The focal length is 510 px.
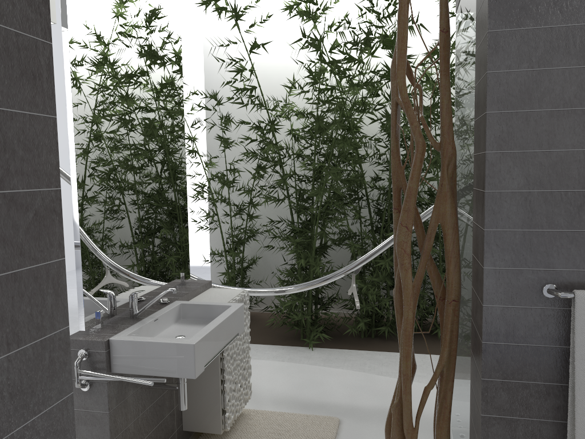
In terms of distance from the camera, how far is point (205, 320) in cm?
269

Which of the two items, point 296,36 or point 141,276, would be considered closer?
point 141,276

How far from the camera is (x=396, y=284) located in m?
2.03

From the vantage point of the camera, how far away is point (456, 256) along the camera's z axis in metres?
1.88

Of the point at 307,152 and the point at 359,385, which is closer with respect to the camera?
the point at 359,385

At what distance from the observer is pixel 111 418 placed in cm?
217

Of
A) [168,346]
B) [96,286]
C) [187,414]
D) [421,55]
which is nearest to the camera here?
[168,346]

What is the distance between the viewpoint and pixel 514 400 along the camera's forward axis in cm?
178

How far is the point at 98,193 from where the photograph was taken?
7.51ft

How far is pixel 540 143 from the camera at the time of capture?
169 cm

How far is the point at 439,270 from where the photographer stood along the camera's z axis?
5.18 metres

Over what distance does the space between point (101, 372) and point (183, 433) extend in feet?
3.36

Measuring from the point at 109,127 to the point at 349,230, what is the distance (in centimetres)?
326

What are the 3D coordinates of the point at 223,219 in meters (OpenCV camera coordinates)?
(-0.87, 0.00, 6.34)

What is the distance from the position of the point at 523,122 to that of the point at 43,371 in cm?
157

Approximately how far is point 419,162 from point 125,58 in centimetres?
156

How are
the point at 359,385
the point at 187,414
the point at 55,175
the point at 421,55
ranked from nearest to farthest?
the point at 55,175 < the point at 187,414 < the point at 359,385 < the point at 421,55

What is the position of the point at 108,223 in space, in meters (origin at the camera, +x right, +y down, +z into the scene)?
(-0.86, 0.02, 2.37)

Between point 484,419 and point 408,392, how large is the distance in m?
0.27

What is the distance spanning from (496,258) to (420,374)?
2730mm

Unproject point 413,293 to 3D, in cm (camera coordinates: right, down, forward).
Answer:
(47, 28, 194)

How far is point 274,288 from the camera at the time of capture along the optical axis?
378 cm

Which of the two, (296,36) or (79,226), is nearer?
(79,226)
